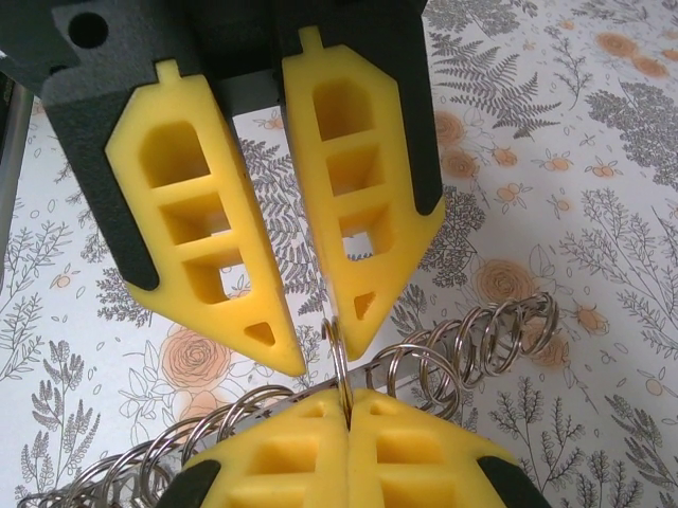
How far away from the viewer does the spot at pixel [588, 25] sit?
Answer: 43.3cm
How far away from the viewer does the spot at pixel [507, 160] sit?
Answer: 32.6cm
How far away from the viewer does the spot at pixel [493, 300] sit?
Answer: 26.2cm
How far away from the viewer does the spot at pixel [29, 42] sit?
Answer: 7.5cm
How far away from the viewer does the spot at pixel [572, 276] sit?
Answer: 27.4cm
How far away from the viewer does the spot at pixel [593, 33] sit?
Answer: 42.7cm
